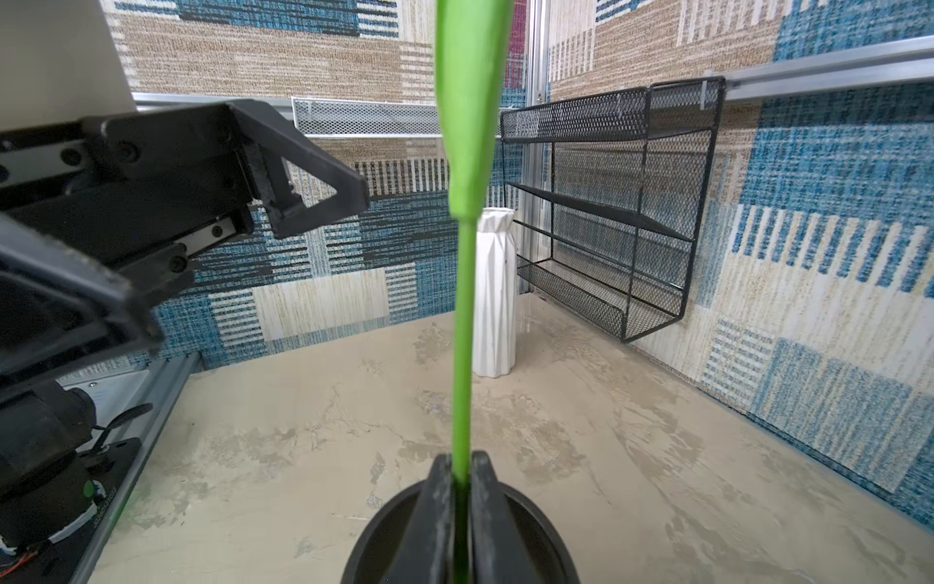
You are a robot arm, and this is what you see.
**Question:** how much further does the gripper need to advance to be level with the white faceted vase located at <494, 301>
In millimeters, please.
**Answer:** 357 millimeters.

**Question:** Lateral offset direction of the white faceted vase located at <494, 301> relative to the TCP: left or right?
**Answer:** Right.

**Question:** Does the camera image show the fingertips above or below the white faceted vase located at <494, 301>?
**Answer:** Below.

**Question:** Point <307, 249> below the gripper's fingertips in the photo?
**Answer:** No.

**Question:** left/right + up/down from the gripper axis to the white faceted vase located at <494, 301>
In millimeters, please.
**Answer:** 52 millimeters right; 143 millimeters down.

